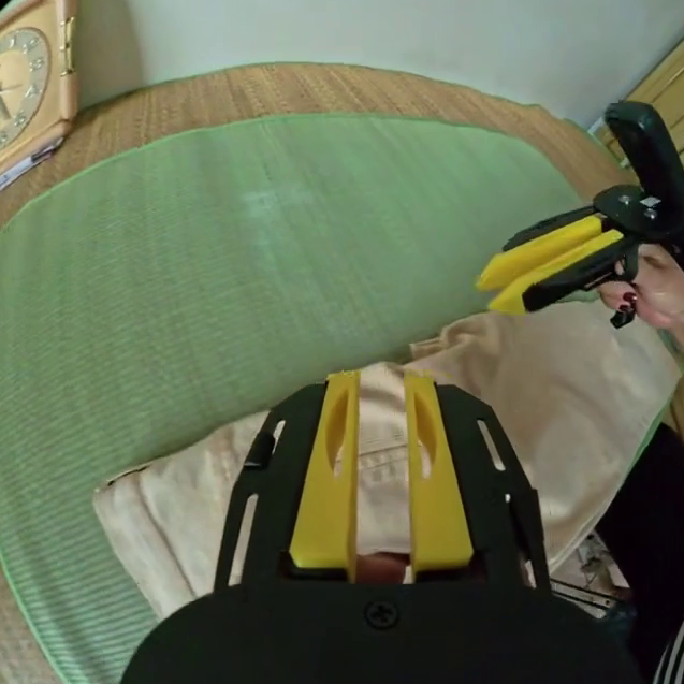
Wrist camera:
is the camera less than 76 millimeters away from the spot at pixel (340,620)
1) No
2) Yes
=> 2
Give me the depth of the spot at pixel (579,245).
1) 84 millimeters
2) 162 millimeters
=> 2
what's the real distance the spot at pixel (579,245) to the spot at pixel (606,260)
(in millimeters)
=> 23 millimeters
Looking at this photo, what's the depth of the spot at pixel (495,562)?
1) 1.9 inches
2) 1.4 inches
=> 1
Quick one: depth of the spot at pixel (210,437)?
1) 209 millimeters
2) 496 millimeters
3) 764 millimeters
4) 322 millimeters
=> 1
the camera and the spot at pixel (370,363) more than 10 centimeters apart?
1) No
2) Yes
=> 2
